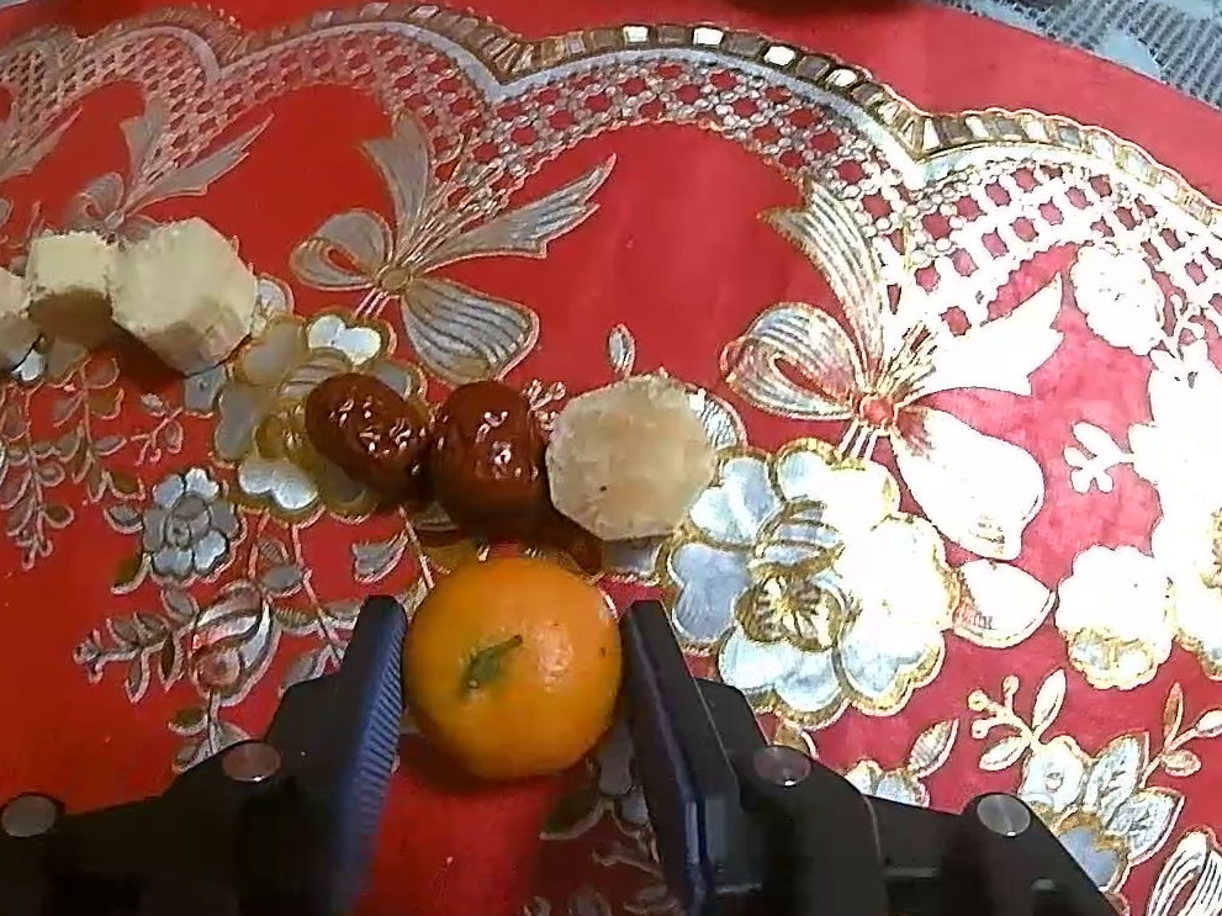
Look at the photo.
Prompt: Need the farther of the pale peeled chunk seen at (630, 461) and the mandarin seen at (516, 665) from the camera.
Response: The pale peeled chunk

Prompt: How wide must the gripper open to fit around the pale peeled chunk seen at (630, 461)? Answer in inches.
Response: Around 1.1 in

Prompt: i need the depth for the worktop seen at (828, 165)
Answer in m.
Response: Around 0.154 m

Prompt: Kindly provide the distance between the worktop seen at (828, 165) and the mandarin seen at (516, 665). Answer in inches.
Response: Around 5.0 in

